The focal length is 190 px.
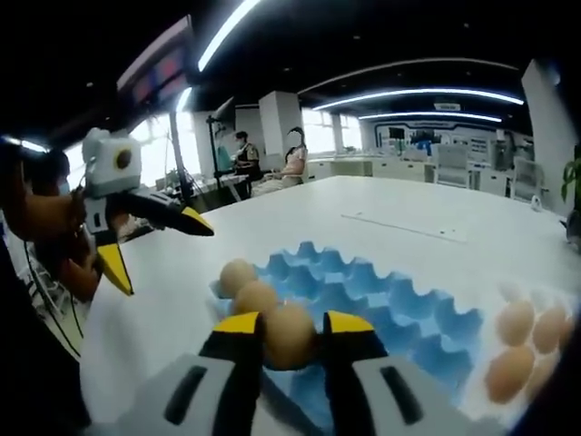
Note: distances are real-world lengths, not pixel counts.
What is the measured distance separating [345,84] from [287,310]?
15.764ft

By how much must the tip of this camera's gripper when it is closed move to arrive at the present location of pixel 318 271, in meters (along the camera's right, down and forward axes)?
(0.014, -0.008, 0.063)

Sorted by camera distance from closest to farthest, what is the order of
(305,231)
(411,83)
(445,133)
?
(305,231) < (411,83) < (445,133)

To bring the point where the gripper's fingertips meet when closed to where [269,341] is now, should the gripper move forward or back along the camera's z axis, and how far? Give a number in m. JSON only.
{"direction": "back", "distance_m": 0.026}

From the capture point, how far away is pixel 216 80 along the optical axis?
2.642 metres

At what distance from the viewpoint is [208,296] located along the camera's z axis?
0.688 ft

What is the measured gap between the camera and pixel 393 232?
306mm

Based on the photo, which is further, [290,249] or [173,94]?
[173,94]

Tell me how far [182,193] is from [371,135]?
626.8 cm

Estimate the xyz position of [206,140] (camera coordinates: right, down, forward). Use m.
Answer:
(-2.035, -1.986, 3.841)

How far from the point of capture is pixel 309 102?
4.653 meters

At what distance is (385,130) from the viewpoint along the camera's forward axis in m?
5.281

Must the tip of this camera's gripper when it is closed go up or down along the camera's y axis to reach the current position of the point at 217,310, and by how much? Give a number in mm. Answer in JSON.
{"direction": "down", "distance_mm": 40}

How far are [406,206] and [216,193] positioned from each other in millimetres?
1910

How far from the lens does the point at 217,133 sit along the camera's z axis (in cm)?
165.9

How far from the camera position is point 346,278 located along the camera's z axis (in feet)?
0.584

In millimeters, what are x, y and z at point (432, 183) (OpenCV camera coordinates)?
(619, -181, 666)

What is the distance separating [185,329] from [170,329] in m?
0.021

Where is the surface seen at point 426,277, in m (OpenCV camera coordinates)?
(0.161, 0.064, 0.183)

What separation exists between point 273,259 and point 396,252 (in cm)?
17.4

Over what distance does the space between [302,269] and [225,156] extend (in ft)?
5.685

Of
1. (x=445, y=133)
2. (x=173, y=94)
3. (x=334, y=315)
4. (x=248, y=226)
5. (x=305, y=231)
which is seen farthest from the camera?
(x=445, y=133)

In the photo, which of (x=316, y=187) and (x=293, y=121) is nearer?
(x=316, y=187)

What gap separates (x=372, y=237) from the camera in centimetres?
30.5

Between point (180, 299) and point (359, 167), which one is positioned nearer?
point (180, 299)

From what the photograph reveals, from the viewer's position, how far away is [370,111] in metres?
4.936

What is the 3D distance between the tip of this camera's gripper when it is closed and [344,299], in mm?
38
